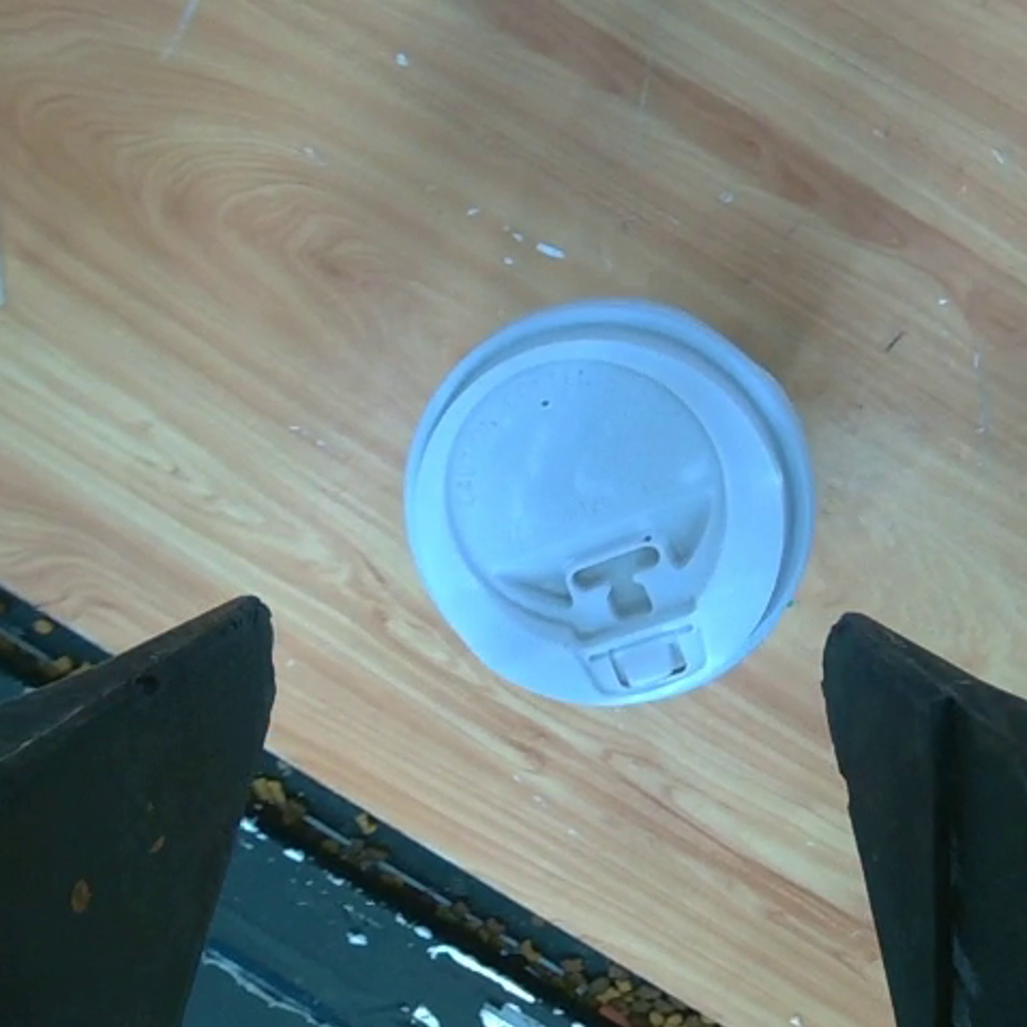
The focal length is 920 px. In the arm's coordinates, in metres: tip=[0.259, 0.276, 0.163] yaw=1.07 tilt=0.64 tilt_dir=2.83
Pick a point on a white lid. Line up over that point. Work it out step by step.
White lid: pixel (607, 494)
Where the gripper would land: (588, 540)
Error right in the picture: about 0.005 m
Error up in the picture: about 0.010 m
Picture right, in the arm's axes = (cos(yaw), sin(yaw)) = (cos(1.07), sin(1.07)) = (0.480, 0.877)
Picture up, in the arm's axes = (-sin(yaw), cos(yaw)) = (-0.877, 0.480)
Move = error right * picture right + error up * picture up = 0.005 * (0.480, 0.877) + 0.010 * (-0.877, 0.480) = (-0.006, 0.009) m
Target = tip + move = (0.259, 0.276) + (-0.006, 0.009) = (0.253, 0.285) m
Length of the move = sqrt((-0.006)^2 + 0.009^2) = 0.011 m
Lined up already (within 0.02 m)? 0.011 < 0.02, so yes
